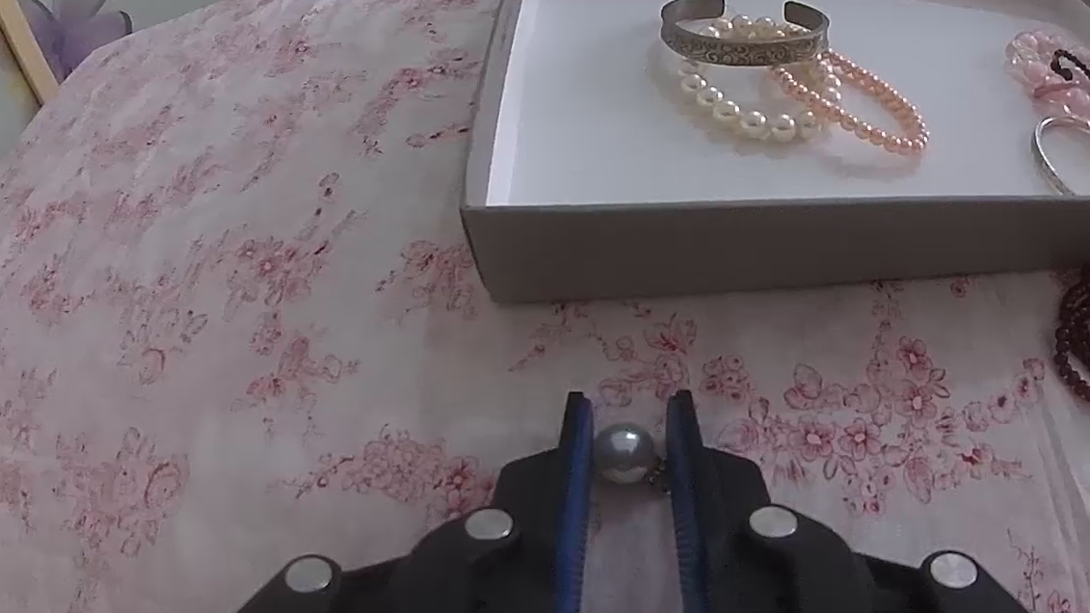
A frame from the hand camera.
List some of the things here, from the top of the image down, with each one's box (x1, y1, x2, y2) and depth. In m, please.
1. pink pearl bracelet: [772, 50, 929, 155]; 0.200 m
2. white pearl bracelet: [678, 59, 821, 144]; 0.186 m

